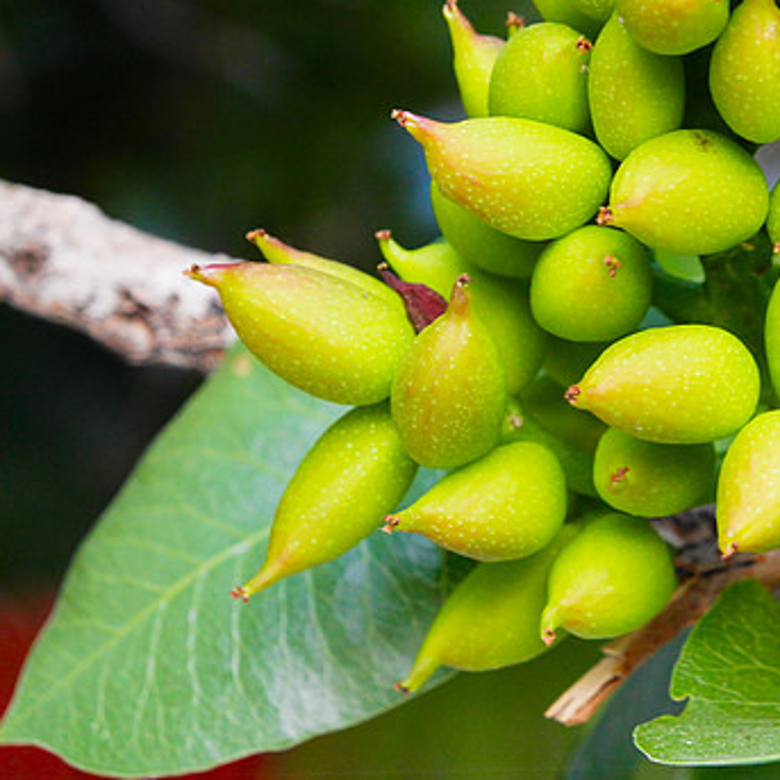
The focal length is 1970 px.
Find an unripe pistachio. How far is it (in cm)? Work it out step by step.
Position in the image: (312, 328)
Edge pixels: (189, 269), (394, 369)
Apparent span = √((394 − 189)² + (369 − 269)²) = 228 px
Physical span ≈ 2.2 cm
Distance = focal length × physical span / apparent span = 1970 × 2.2 / 228 = 19.0 cm
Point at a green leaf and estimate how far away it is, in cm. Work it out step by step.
Position in the image: (185, 624)
Edge pixels: (67, 760), (339, 410)
Apparent span = √((339 − 67)² + (760 − 410)²) = 443 px
Physical span ≈ 5.4 cm
Distance = focal length × physical span / apparent span = 1970 × 5.4 / 443 = 24.0 cm
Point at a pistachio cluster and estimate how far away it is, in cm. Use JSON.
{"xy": [658, 189], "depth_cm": 18.2}
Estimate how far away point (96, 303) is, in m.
0.274
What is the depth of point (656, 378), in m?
0.181
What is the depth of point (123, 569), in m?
0.247
